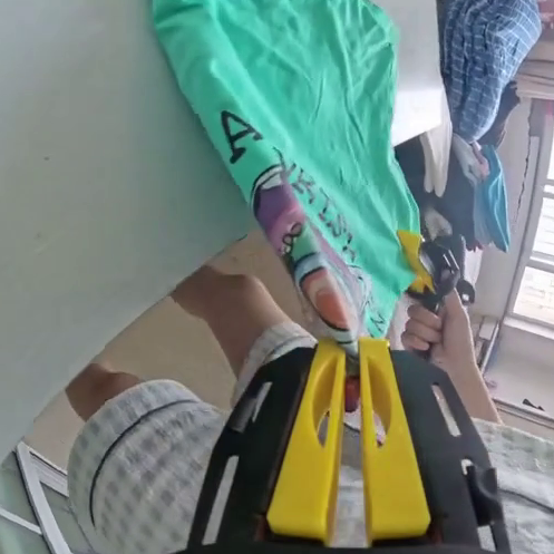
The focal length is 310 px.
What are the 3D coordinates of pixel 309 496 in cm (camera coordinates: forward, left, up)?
(5.9, -0.5, -4.8)

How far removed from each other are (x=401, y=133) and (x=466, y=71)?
80.5cm

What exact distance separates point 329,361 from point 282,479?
47 mm

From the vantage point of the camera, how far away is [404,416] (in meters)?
0.075

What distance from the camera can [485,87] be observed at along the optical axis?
0.885 meters

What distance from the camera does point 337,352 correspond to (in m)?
0.109

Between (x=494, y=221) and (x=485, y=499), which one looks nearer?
(x=485, y=499)

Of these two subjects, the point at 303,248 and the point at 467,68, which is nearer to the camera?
the point at 303,248

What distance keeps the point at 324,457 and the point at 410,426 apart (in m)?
0.025

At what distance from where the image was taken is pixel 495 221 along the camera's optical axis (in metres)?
0.856

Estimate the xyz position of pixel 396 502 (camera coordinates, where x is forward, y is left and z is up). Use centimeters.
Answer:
(5.3, -2.4, -4.9)

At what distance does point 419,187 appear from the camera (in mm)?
858

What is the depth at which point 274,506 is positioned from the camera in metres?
0.058

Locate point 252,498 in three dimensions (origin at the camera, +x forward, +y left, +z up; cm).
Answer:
(6.1, 0.8, -4.9)

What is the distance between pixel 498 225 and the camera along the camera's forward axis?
2.819 feet

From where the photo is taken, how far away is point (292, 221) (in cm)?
11.8

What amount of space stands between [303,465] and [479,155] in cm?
115.6

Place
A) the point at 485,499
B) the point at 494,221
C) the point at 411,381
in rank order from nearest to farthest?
the point at 485,499, the point at 411,381, the point at 494,221

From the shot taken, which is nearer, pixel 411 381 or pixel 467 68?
pixel 411 381

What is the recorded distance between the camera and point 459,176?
35.66 inches

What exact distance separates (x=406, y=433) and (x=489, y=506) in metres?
0.029

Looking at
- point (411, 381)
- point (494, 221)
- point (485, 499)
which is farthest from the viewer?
point (494, 221)

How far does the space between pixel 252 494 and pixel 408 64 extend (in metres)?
0.578
